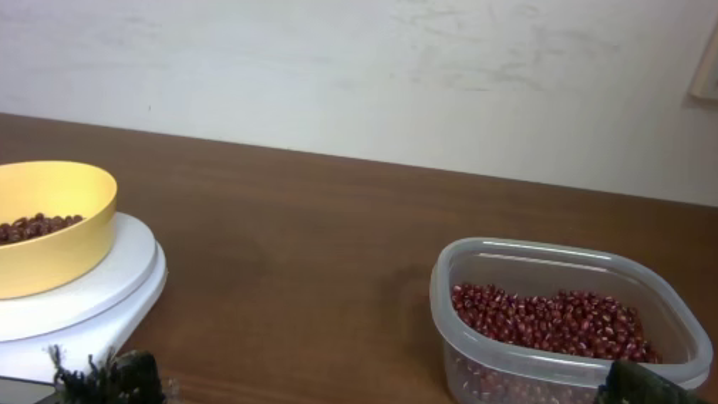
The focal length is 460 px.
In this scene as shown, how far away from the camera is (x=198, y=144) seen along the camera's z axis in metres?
0.63

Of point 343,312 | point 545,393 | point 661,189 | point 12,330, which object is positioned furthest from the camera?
point 661,189

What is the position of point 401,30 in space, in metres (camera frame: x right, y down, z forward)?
(0.052, -0.206, 0.557)

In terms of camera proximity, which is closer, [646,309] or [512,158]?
[646,309]

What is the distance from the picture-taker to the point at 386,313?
0.37 metres

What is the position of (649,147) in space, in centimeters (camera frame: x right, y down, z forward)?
(37.9, -7.1, 57.9)

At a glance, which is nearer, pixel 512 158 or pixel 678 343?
pixel 678 343

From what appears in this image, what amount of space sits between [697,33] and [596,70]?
0.12 m

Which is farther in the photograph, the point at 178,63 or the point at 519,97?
the point at 178,63

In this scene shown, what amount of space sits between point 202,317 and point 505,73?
0.44 m

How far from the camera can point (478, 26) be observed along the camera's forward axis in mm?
543

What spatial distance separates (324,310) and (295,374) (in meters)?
0.07

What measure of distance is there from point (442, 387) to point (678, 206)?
0.48m

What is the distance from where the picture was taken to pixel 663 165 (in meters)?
0.59

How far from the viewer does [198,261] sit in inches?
16.08

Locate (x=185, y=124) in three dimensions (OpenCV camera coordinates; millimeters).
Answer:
(-237, -106, 649)

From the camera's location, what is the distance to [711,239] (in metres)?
0.52

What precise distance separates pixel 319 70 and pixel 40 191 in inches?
13.31

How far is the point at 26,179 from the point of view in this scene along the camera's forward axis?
1.173ft

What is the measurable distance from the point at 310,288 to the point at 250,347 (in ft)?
0.25

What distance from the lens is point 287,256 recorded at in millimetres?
424

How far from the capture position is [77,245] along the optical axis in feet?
0.98

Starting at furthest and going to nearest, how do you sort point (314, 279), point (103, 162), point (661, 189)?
point (661, 189)
point (103, 162)
point (314, 279)
